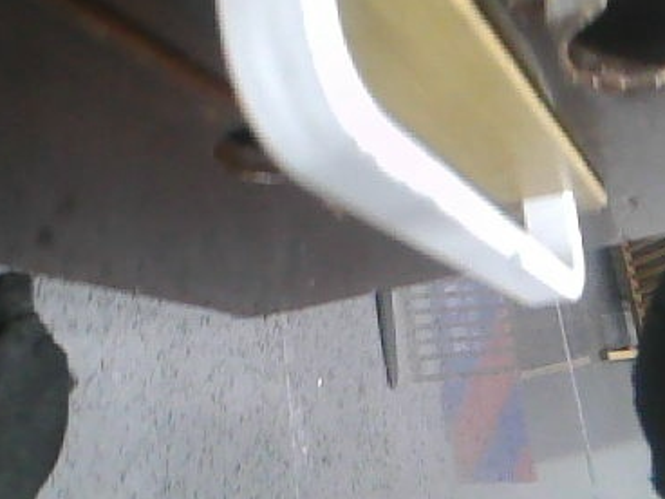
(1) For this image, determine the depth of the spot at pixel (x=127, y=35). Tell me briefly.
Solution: The spot at pixel (x=127, y=35) sits 14.2 centimetres from the camera.
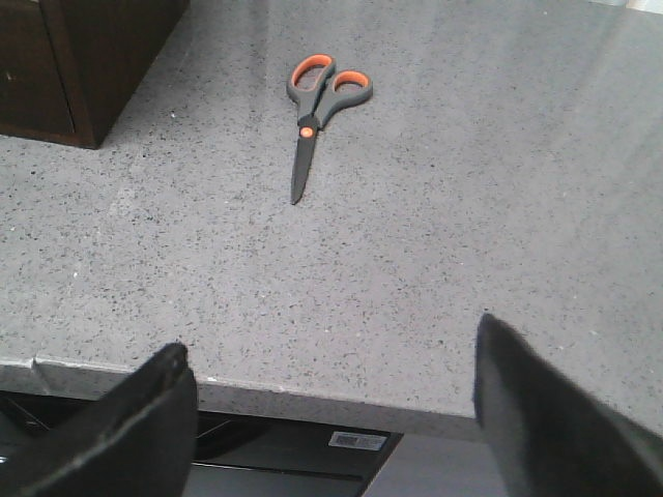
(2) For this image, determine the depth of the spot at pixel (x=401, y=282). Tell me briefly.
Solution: The spot at pixel (x=401, y=282) sits 34.9 centimetres from the camera.
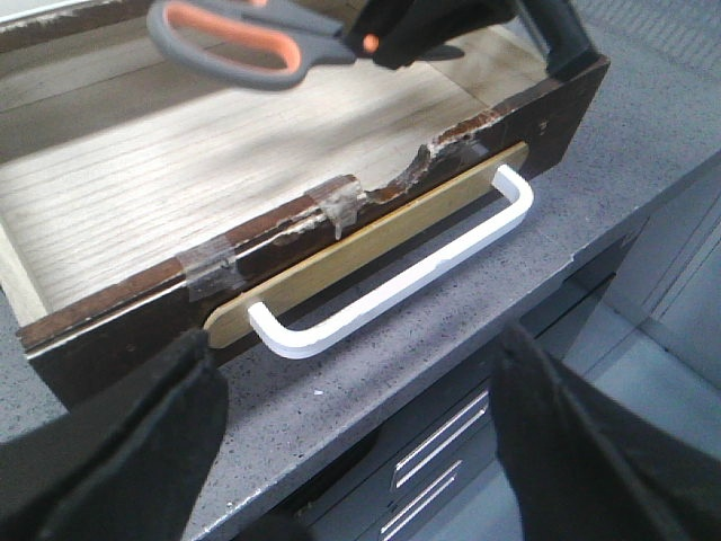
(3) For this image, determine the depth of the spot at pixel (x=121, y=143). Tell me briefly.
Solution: The spot at pixel (x=121, y=143) sits 33.9 centimetres from the camera.
